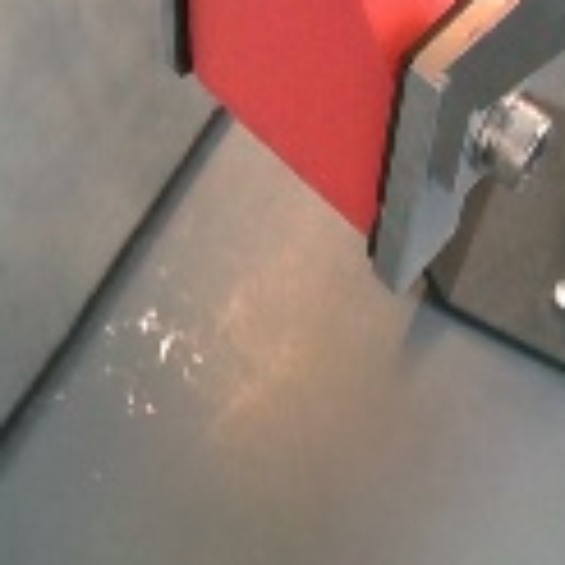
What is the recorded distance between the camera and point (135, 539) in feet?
0.949

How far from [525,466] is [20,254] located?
9.01 inches

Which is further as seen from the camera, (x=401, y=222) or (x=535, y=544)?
(x=535, y=544)

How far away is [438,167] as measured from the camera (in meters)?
0.117

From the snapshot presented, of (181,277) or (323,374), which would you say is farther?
(181,277)

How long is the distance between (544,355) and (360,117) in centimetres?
21.4

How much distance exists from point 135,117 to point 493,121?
0.280 meters

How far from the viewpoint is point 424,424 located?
1.010ft

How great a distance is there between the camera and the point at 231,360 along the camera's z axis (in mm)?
328

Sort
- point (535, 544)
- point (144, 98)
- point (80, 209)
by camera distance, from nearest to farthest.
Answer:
point (535, 544)
point (80, 209)
point (144, 98)

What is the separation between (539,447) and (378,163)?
0.203m

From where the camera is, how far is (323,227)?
364 mm

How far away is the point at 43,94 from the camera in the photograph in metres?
0.339

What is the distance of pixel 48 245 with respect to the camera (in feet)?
1.083

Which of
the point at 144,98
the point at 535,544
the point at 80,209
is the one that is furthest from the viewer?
the point at 144,98

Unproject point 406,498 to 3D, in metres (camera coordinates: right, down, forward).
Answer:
(0.050, 0.065, 0.292)

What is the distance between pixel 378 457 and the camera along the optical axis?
0.990 ft

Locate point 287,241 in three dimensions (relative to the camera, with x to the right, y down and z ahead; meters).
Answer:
(0.002, -0.015, 0.360)

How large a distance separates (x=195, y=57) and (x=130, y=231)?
0.670ft

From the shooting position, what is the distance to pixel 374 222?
0.446 feet

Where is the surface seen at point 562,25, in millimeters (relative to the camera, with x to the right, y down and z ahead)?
(38, -26, 99)

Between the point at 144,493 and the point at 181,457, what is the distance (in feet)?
0.063

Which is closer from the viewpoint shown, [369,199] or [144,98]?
[369,199]
